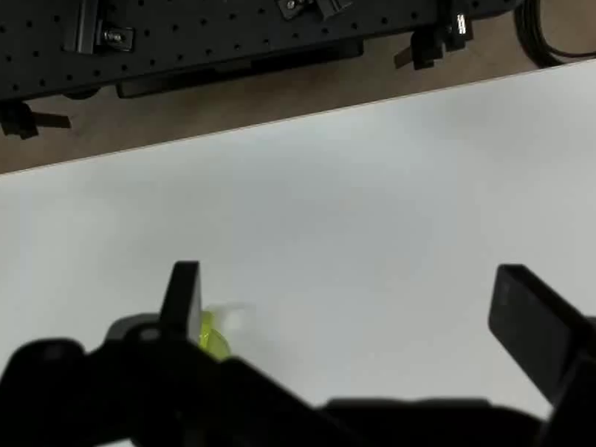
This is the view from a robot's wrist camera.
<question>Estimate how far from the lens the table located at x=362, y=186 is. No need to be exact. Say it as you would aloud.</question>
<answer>Twenty-six inches</answer>
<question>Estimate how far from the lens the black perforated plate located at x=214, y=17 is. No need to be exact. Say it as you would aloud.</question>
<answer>Twenty-two inches</answer>
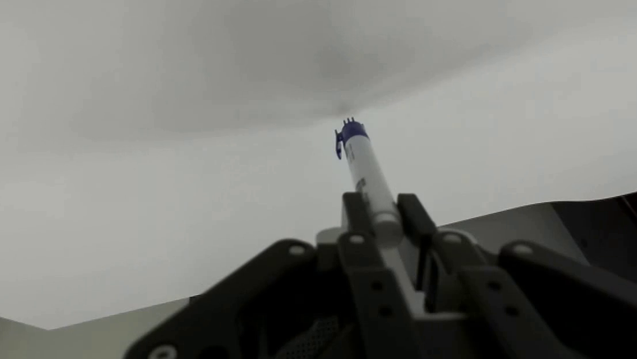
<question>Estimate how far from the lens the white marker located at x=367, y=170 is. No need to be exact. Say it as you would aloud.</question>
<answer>Seven inches</answer>
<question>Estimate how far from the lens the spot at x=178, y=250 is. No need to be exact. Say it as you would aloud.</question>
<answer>Seventeen inches</answer>
